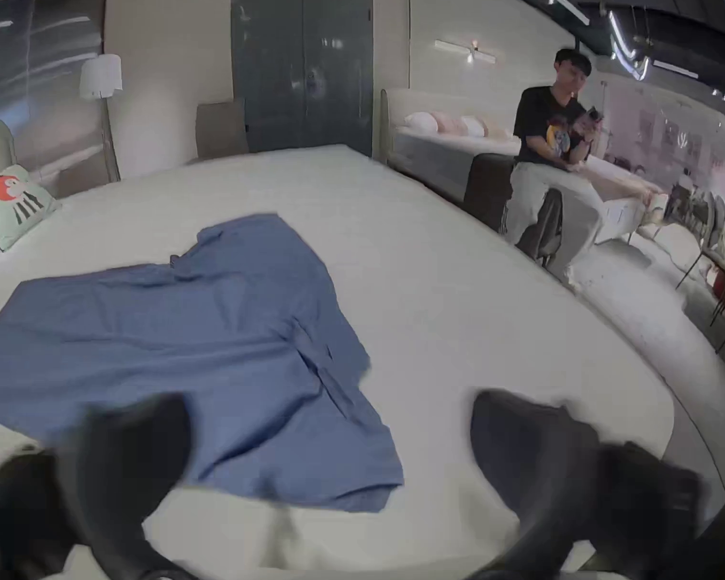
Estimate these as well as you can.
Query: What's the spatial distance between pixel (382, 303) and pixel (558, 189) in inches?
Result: 50.0 in
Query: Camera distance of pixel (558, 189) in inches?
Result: 40.8 in
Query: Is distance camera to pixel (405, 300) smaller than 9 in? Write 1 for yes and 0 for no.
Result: 0
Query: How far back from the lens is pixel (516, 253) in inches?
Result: 16.8 in
